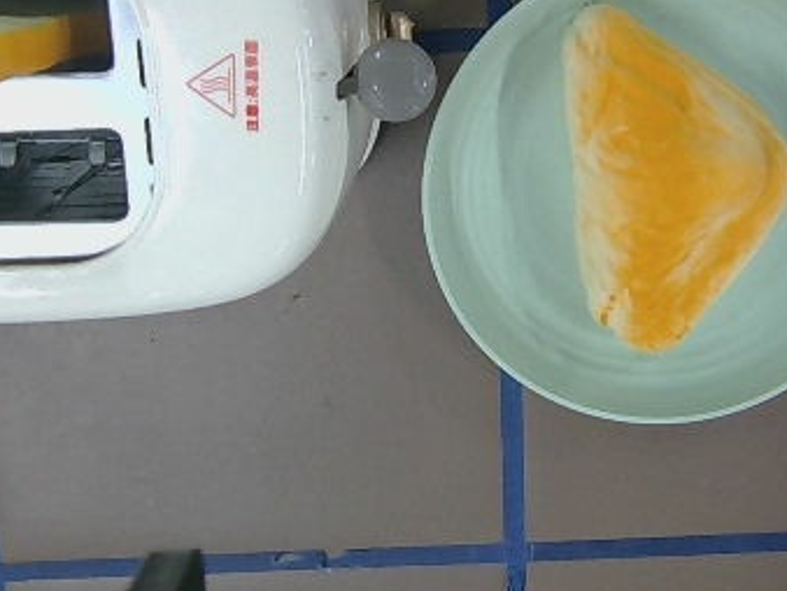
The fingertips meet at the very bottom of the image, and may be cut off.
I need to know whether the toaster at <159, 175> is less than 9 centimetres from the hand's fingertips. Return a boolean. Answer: false
